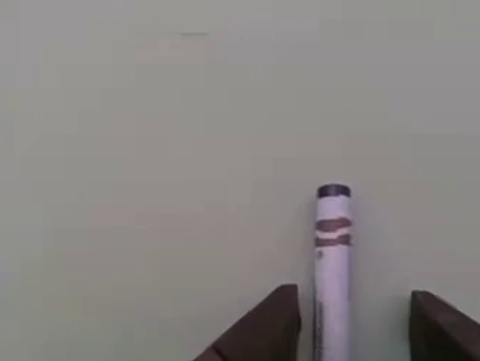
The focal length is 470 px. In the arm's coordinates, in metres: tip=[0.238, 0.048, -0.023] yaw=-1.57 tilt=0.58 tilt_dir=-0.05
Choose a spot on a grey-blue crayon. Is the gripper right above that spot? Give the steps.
Grey-blue crayon: pixel (331, 318)
Going straight down, the gripper lands at: (349, 313)
Error right in the picture ≈ -0.005 m
Error up in the picture ≈ -0.002 m
Picture right, in the arm's axes = (cos(yaw), sin(yaw)) = (cos(-1.57), sin(-1.57)) = (0.001, -1.000)
Picture up, in the arm's axes = (-sin(yaw), cos(yaw)) = (1.000, 0.001)
Move = error right · picture right + error up · picture up = -0.005 · (0.001, -1.000) + (-0.002) · (1.000, 0.001) = (-0.002, 0.005) m
Goal = tip + move = (0.238, 0.048) + (-0.002, 0.005) = (0.236, 0.053) m
Length of the move = √((-0.002)² + 0.005²) = 0.005 m
Lined up (within 0.02 m)? 0.005 < 0.02, so yes
